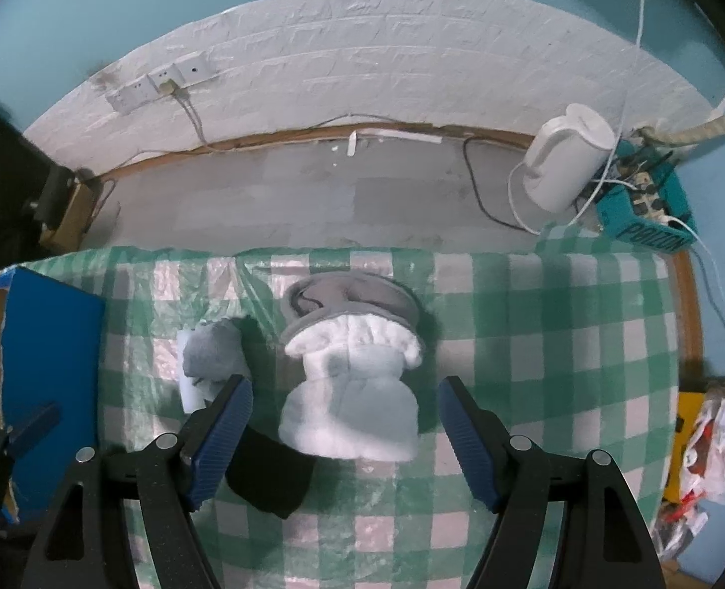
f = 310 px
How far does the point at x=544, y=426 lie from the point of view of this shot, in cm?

19.4 centimetres

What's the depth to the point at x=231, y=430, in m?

0.087 metres

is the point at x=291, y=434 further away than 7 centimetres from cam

yes

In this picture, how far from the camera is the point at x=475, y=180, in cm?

65.7 centimetres

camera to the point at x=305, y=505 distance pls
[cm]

19.3 centimetres

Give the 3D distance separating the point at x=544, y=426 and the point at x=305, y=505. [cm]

19.6 centimetres

